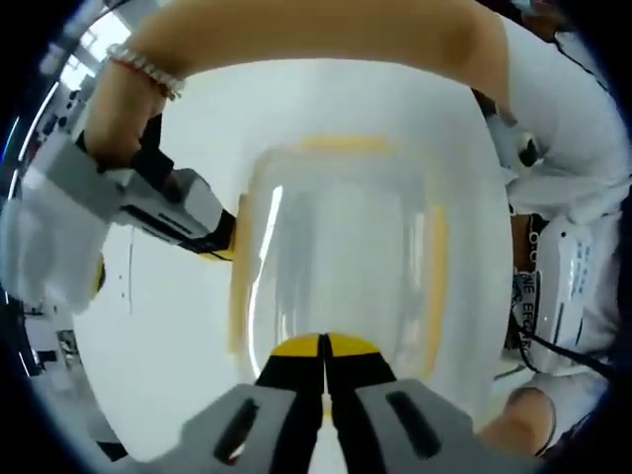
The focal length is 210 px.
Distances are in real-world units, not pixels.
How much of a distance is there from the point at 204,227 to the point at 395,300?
0.178 meters

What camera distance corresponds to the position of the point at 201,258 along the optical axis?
22.1 centimetres

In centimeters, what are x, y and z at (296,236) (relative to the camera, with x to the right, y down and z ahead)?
(-2.5, 0.1, 21.1)

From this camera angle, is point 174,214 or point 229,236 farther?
point 229,236

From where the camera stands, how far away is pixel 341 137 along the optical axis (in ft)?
0.730

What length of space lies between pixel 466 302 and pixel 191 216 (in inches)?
10.19

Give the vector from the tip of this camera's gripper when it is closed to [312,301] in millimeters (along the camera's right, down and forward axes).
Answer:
(-6, 15, 76)

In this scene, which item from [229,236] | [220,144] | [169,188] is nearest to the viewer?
[169,188]

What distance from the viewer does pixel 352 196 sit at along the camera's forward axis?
0.211m

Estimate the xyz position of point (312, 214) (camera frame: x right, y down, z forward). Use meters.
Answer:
(-0.009, -0.022, 0.213)

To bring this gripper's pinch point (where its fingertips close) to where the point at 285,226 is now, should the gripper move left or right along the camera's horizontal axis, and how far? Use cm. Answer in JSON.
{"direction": "left", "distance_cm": 3.4}

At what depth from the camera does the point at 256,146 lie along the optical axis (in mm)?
234

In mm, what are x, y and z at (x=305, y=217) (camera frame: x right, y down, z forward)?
(-16, -19, 213)

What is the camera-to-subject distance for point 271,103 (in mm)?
244

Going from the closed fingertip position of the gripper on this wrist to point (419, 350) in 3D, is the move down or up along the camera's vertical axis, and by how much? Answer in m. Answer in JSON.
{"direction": "down", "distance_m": 0.071}

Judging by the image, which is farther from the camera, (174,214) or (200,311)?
(200,311)

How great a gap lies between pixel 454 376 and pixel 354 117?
1.119ft

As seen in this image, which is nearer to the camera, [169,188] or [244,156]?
[169,188]

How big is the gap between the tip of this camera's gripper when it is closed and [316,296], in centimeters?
7.6

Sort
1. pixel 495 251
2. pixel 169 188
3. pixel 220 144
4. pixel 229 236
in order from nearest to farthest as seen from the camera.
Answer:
pixel 169 188
pixel 229 236
pixel 495 251
pixel 220 144

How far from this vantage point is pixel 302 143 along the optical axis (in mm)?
227

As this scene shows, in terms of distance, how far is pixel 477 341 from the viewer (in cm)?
16.9

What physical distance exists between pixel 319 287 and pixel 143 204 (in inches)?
6.58

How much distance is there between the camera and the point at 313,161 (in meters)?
0.222

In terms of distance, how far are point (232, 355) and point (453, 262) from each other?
27.1 cm

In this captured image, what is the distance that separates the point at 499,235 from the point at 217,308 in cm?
34.8

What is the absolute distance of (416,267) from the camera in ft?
0.633
